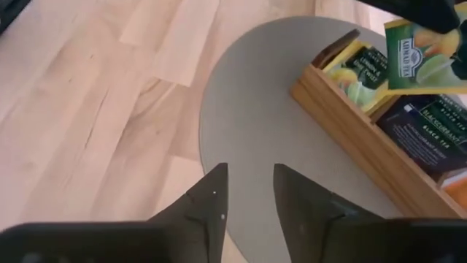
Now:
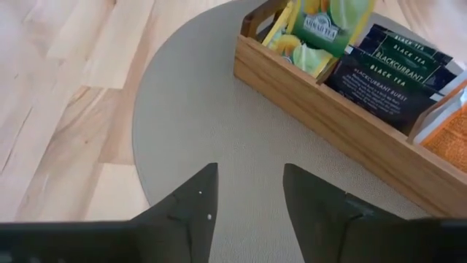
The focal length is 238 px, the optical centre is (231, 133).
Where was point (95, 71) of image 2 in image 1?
[165, 64]
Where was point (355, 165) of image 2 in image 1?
[380, 194]
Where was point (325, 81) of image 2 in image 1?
[377, 123]
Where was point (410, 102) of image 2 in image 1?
[447, 160]
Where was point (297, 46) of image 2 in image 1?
[353, 81]
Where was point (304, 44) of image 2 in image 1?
[360, 82]
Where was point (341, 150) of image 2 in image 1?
[371, 180]
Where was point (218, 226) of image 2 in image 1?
[267, 228]
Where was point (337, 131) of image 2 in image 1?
[374, 164]
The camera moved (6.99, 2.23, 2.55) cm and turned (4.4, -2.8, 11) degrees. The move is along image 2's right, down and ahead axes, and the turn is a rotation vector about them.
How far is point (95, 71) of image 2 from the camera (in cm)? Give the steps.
In image 1: (165, 64)
Lens distortion: small
Corrected for the turn = (165, 64) rotated by (-4.4, 2.8, -11) degrees = (168, 96)
Parallax in x = 168 - 95 = 73 px
Pixels from centre = 168 - 231 = -63 px
Depth = (focal length * move right - pixels from centre * move ahead) / parallax = (238 * 6.99 - (-63) * 2.55) / 73 = (1663.62 - (-160.65)) / 73 = 1824.27 / 73 = 25.0 cm
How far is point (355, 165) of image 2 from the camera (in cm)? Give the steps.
In image 1: (380, 194)
Lens distortion: small
Corrected for the turn = (380, 194) rotated by (-4.4, 2.8, -11) degrees = (411, 184)
Parallax in x = 411 - 355 = 56 px
Pixels from centre = 411 - 231 = 180 px
Depth = (focal length * move right - pixels from centre * move ahead) / parallax = (238 * 6.99 - 180 * 2.55) / 56 = (1663.62 - 459) / 56 = 1204.62 / 56 = 21.5 cm
